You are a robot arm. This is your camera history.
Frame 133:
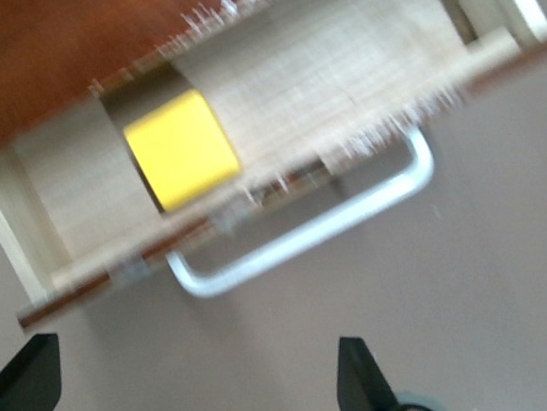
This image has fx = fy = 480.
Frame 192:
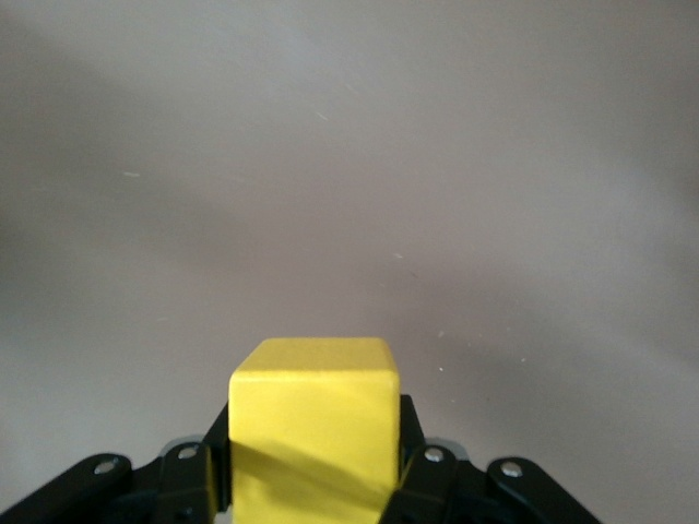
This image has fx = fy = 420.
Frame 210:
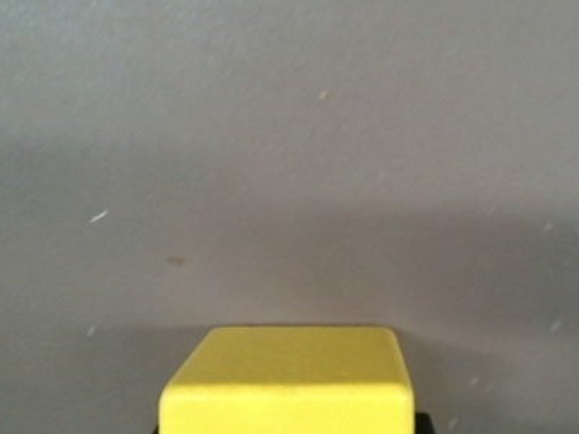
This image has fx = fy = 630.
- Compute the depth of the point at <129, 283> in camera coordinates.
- The depth is 17.3 centimetres.
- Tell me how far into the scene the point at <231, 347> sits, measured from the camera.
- Depth: 15.0 centimetres.
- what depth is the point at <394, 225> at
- Approximately 16.2 centimetres.
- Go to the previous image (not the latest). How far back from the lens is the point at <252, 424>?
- Depth: 12.2 centimetres.
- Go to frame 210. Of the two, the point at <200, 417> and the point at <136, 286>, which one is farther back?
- The point at <136, 286> lies farther out.
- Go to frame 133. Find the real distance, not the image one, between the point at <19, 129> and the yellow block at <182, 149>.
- They're about 8.3 centimetres apart.
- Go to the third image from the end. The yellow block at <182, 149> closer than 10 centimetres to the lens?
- no
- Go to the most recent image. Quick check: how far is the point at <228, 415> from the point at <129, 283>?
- Straight line: 6.4 centimetres.
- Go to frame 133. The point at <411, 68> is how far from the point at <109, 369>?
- Straight line: 37.3 centimetres.
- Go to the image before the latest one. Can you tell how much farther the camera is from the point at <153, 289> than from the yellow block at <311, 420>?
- My estimate is 30.5 centimetres.
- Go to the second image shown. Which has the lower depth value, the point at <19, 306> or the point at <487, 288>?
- The point at <487, 288> is closer to the camera.
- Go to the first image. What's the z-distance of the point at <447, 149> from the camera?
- It's about 43.9 centimetres away.
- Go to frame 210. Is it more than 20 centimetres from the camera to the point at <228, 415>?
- no
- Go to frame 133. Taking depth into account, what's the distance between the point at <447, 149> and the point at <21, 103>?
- Estimated: 35.5 centimetres.
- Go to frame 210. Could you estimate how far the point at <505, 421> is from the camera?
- 16.7 centimetres from the camera.
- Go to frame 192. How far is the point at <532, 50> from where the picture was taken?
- The point at <532, 50> sits about 33.4 centimetres away.
